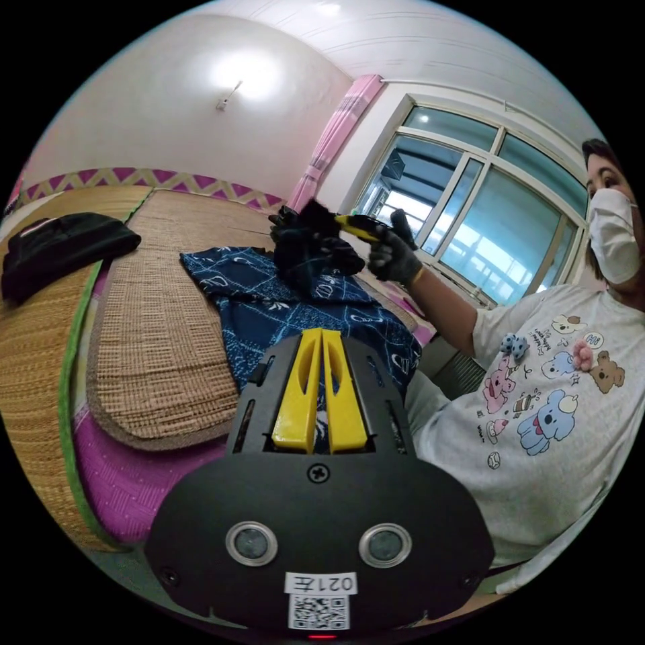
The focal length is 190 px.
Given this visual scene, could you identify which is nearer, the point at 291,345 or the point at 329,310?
the point at 291,345

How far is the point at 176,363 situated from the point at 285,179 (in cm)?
242.1

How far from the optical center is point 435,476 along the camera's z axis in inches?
1.66

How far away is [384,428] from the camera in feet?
0.212

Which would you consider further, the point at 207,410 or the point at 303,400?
the point at 207,410

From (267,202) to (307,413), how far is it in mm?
2489

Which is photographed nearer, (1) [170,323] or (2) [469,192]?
(1) [170,323]

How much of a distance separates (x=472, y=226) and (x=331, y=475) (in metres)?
1.863

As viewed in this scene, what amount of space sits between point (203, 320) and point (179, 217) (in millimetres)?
746

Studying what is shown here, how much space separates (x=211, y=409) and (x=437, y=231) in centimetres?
187.2

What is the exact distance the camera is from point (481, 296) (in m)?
1.145

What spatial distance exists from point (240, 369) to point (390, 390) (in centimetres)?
19.8

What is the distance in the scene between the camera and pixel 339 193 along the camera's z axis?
1.715 m

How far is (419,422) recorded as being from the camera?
21.52 inches

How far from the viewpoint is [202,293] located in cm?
33.1

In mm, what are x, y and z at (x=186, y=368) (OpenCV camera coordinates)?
(-177, 51, 201)

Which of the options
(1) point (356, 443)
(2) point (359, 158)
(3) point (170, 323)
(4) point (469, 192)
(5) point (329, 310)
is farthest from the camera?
(2) point (359, 158)

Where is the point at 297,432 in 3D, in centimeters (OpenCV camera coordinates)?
(-1.0, 3.9, 6.4)

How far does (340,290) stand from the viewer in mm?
590

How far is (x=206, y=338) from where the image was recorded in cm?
25.6

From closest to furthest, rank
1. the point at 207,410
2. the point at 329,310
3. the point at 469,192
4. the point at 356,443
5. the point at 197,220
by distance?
the point at 356,443 < the point at 207,410 < the point at 329,310 < the point at 197,220 < the point at 469,192

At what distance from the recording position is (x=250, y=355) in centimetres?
25.6

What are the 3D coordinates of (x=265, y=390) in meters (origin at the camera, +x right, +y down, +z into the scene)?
(-0.026, 0.027, 0.078)
